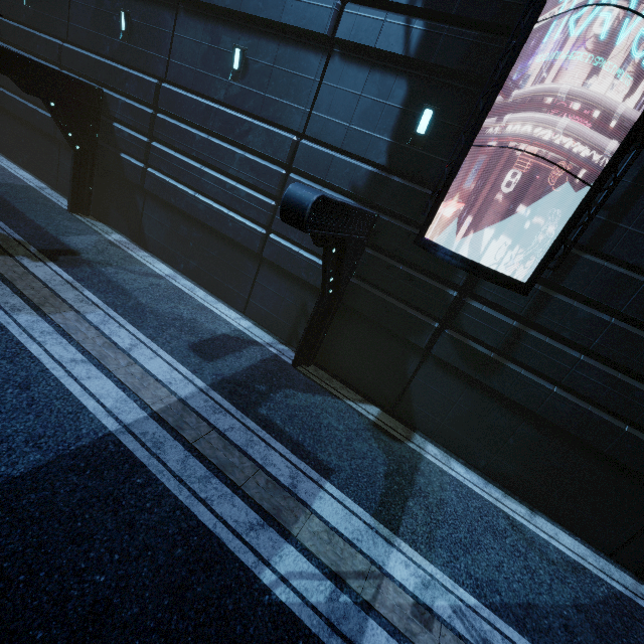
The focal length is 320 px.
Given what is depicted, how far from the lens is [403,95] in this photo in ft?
26.0

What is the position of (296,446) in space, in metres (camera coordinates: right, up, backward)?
(-0.56, -2.72, -7.05)

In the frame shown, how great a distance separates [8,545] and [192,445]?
8.50 ft

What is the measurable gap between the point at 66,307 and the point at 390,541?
9120 millimetres

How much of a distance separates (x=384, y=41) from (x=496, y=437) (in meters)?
10.2

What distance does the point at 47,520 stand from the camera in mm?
4230

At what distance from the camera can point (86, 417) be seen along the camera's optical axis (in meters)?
5.73

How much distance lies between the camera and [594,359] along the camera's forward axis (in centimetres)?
714

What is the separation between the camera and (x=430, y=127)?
25.5 ft

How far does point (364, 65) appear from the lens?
8180mm

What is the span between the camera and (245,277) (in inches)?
439

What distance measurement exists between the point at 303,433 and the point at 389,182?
21.5 feet

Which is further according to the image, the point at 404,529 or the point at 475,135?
the point at 475,135

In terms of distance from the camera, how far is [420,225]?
8.16m

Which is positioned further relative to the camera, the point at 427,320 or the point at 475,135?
the point at 427,320

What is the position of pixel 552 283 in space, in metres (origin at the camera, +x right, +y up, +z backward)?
(5.10, 0.86, -7.11)

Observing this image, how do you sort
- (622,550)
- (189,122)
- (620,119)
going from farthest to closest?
1. (189,122)
2. (622,550)
3. (620,119)

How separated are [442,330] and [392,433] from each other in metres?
3.11

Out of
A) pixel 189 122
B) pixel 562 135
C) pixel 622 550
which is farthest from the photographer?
pixel 189 122

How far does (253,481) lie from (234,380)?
2866 millimetres

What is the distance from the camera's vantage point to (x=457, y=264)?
21.8 feet

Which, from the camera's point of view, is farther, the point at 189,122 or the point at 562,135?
the point at 189,122

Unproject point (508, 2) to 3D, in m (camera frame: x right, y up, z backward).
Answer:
(3.80, 6.50, -6.55)
